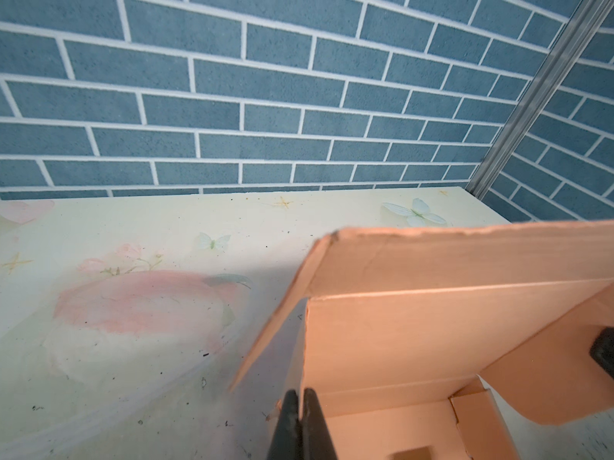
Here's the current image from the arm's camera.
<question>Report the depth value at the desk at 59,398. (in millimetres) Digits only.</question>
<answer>178</answer>
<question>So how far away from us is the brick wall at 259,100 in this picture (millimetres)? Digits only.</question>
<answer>379</answer>
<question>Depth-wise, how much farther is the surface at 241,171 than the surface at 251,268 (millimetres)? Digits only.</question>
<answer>119</answer>
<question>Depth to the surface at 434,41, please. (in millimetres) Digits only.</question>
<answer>429</answer>
